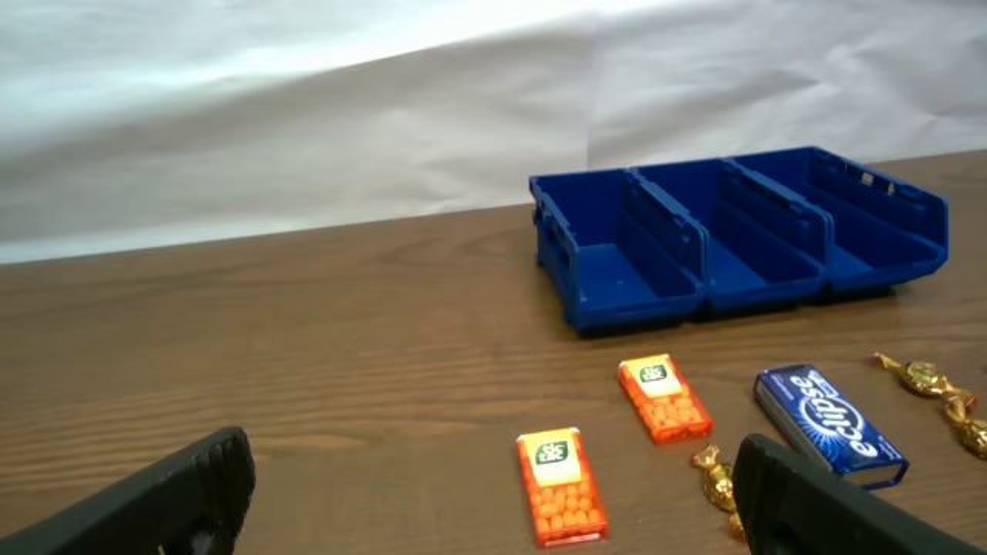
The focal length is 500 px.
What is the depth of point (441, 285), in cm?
48.2
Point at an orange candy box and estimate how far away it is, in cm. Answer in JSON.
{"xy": [673, 413], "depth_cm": 31.1}
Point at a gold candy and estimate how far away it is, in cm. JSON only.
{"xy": [717, 470], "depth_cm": 27.5}
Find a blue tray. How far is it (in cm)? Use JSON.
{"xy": [773, 232], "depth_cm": 42.7}
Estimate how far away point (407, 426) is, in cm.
33.2
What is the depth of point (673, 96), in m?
0.585
